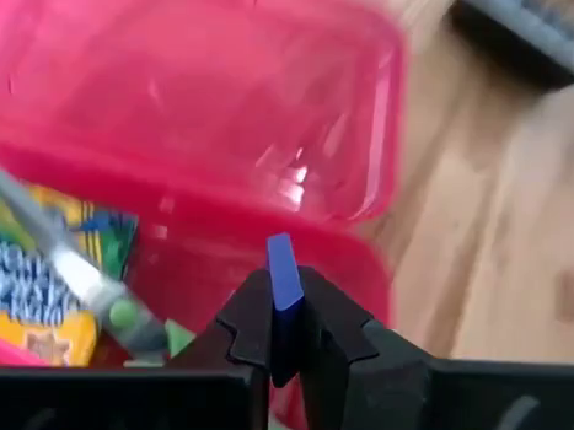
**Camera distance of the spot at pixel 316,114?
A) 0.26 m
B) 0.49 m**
A) 0.26 m

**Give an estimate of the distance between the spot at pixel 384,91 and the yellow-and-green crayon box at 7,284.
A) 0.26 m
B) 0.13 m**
A) 0.26 m

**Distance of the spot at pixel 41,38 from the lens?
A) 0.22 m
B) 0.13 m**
A) 0.22 m

